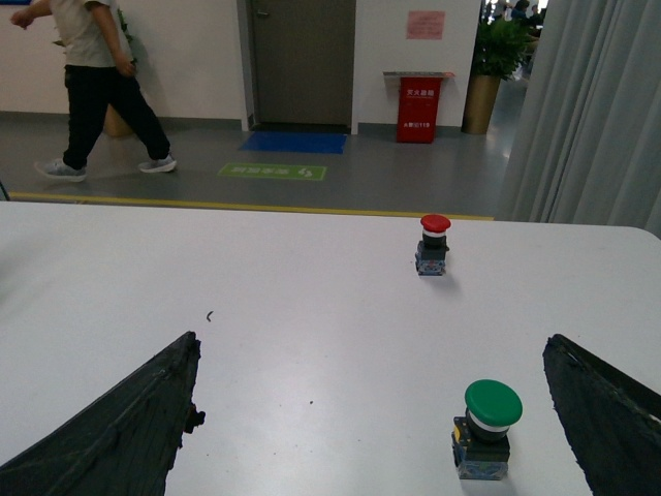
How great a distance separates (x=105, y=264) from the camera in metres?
0.559

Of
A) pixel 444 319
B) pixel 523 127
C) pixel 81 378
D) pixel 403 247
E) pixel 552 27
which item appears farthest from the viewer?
pixel 523 127

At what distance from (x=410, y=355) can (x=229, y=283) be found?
243mm

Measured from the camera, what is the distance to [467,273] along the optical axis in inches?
21.33

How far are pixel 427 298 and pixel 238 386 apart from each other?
0.798ft

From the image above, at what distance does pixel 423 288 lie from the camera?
51.2 centimetres

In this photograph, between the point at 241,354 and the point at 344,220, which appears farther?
the point at 344,220

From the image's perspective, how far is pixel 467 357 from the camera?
41.2 centimetres

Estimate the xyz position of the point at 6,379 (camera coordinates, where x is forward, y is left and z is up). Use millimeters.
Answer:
(383, 306, -120)

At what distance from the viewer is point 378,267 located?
1.811ft

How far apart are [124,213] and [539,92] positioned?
4.043 feet

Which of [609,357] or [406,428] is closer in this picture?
[406,428]

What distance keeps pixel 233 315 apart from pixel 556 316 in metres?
0.369

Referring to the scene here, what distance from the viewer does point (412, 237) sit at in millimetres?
621

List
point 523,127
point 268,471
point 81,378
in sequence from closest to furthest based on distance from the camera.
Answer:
point 268,471
point 81,378
point 523,127

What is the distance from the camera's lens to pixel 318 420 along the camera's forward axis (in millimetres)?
347

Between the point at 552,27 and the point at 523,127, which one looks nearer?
the point at 552,27

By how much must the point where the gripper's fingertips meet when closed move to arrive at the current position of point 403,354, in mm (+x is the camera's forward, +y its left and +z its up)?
(314, -65, -81)

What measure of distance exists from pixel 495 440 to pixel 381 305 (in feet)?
0.724

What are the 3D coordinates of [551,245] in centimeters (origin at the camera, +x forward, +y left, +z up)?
(60.7, -32.7, 1.0)

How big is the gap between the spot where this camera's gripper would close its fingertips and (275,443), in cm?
26.8

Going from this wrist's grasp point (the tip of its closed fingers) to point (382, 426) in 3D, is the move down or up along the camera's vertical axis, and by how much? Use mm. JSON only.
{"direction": "down", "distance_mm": 123}

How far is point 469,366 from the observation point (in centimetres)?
40.1

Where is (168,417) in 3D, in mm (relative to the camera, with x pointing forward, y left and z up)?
(85, 34, -35)

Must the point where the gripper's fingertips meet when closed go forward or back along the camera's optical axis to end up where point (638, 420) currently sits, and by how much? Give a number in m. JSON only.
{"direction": "back", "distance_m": 0.030}

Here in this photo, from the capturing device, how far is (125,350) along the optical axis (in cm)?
41.8

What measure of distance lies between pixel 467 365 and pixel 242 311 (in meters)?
0.251
